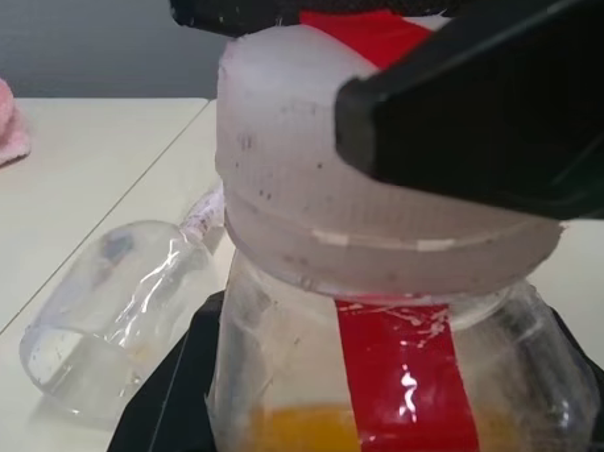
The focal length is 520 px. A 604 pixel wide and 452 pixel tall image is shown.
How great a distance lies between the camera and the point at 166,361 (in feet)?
0.230

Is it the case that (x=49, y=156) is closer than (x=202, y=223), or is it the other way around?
(x=202, y=223)

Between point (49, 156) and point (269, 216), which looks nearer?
point (269, 216)

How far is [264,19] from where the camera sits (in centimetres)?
7.3

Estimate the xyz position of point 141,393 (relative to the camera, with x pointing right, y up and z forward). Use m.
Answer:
(-0.021, -0.022, 0.067)

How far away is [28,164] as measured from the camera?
519 millimetres

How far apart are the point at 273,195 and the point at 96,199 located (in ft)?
1.382

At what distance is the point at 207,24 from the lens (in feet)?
0.234

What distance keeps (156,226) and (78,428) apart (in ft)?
0.339

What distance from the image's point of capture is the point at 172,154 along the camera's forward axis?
0.513m

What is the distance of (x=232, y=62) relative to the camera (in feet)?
0.206

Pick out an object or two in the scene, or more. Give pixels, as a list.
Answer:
- wine glass (110, 316)
- bottle (383, 367)

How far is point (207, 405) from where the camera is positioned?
6.2 centimetres

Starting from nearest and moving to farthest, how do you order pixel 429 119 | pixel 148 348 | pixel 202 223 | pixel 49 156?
1. pixel 429 119
2. pixel 148 348
3. pixel 202 223
4. pixel 49 156

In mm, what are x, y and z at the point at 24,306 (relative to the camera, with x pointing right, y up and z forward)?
(-171, -50, 323)

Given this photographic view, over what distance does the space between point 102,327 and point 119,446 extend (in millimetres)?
180

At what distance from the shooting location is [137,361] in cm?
24.8
